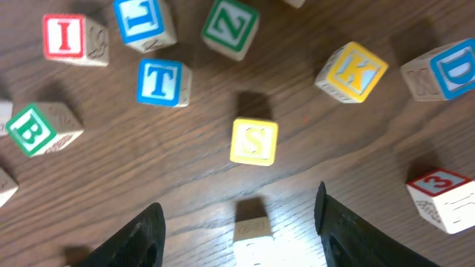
**Relative to my fingertips, how far to the side is the yellow cube seen at <254, 132>?**
right 13 millimeters

**How far left/right, up/down and in/out from the fingertips is the green block seen at <30, 130>?**
left 149 millimeters, then up 1 millimeter, then forward 85 millimeters

**Quick one: in the hand's frame, is the yellow cube seen at <254, 132> up or down from the tool line, and how far?**
up 3 millimeters

**What is the depth gap between the gripper fingertips and the yellow cube seen at <254, 132>, along the approach direction only?**
approximately 78 millimeters

